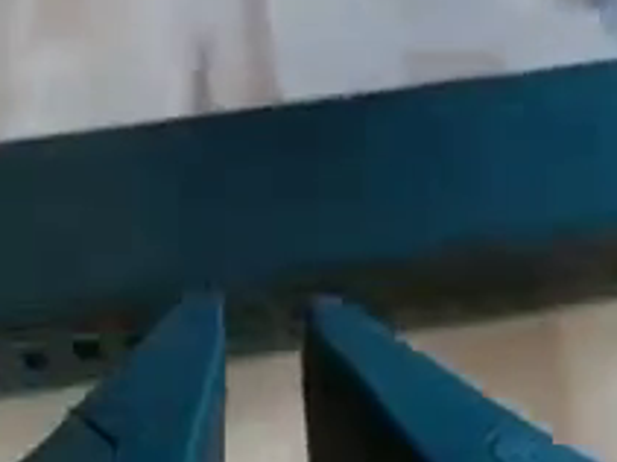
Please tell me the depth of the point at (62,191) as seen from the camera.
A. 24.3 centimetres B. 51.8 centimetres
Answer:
A. 24.3 centimetres
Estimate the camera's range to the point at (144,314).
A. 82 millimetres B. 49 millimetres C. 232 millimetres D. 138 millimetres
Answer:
C. 232 millimetres
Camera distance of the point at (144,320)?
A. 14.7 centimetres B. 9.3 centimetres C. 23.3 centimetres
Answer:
C. 23.3 centimetres
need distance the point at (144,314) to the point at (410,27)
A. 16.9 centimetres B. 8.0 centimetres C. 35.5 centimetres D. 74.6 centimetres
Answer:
A. 16.9 centimetres
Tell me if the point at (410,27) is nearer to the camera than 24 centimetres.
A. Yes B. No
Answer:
B. No
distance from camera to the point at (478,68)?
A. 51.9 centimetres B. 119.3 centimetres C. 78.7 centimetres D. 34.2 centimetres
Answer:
D. 34.2 centimetres
